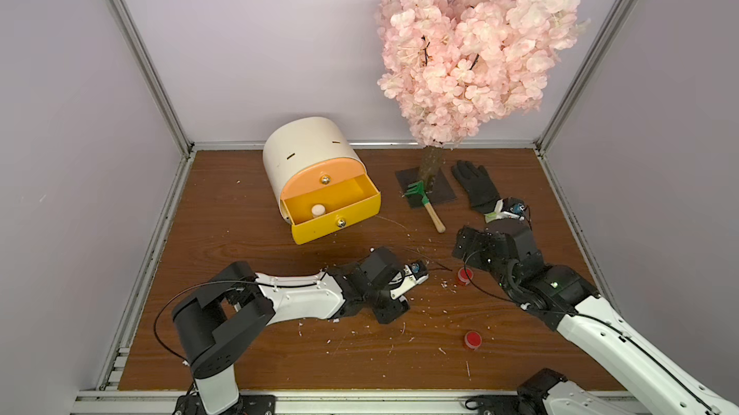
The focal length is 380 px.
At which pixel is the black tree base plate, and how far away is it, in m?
(440, 191), 1.105 m
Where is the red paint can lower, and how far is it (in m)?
(473, 339), 0.814 m
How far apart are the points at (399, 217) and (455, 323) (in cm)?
32.0
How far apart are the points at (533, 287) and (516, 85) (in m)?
0.39
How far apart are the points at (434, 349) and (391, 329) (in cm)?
10.1
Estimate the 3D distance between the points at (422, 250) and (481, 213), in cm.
21.3
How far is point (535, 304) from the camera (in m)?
0.53
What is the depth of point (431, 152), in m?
0.98
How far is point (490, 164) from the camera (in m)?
1.18
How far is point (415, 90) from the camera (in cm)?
73.4
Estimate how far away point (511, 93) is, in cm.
72.4
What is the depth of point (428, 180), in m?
1.06
